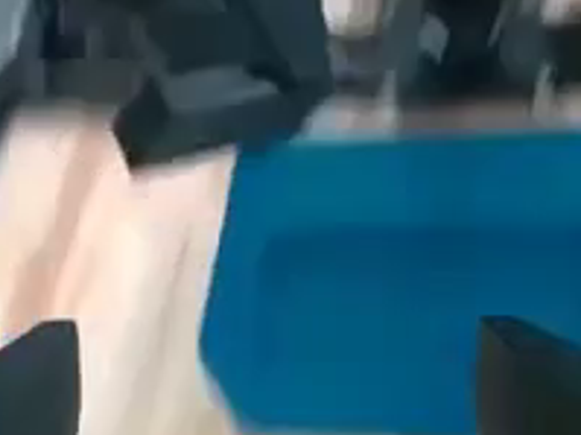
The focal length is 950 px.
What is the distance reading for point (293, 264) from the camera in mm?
621

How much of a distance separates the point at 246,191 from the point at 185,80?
294mm

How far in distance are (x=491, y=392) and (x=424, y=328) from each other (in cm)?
47.1

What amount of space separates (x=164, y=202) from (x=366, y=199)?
0.15m

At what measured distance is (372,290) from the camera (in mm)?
596

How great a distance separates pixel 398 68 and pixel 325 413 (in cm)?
30.8

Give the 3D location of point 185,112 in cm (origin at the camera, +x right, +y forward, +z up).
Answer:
(-3.4, 30.0, 3.4)

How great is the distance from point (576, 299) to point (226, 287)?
208mm

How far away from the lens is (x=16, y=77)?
818mm

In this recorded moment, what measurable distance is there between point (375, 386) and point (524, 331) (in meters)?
0.44

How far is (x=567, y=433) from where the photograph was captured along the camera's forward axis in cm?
8.7

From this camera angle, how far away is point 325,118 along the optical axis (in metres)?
0.74

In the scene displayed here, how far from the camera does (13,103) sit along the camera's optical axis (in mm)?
806

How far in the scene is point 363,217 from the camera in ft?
2.08

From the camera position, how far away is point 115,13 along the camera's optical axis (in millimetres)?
317

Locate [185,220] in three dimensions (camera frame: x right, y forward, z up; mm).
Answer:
(-77, 674, -2)

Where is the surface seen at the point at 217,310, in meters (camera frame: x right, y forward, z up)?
(-0.041, 0.512, -0.050)

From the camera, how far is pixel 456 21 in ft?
2.28
